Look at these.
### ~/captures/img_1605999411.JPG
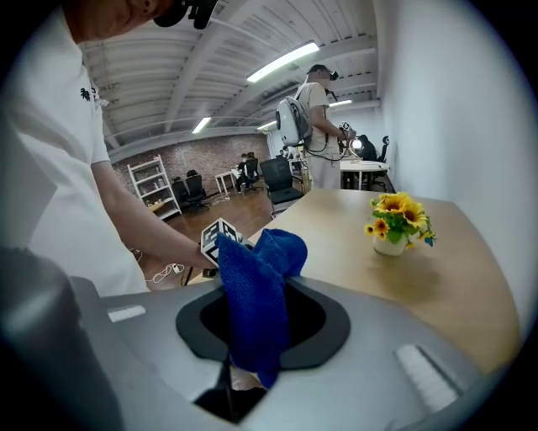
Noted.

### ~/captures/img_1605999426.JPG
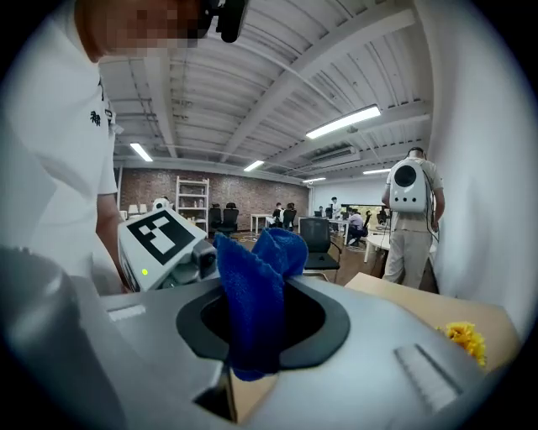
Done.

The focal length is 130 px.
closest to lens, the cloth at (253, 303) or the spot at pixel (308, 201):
The cloth at (253, 303)
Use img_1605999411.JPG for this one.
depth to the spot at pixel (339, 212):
1.7ft
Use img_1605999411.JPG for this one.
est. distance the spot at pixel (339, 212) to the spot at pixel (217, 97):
12.6ft
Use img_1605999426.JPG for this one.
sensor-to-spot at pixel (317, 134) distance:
5.8ft
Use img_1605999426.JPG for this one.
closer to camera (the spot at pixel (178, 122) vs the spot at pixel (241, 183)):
The spot at pixel (178, 122)
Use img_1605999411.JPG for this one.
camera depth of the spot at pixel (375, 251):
1.0ft
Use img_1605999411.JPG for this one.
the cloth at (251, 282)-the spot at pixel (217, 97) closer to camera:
The cloth at (251, 282)
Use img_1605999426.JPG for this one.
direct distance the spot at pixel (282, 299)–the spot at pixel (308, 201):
17.5ft
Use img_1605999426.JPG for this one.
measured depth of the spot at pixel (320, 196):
16.1ft
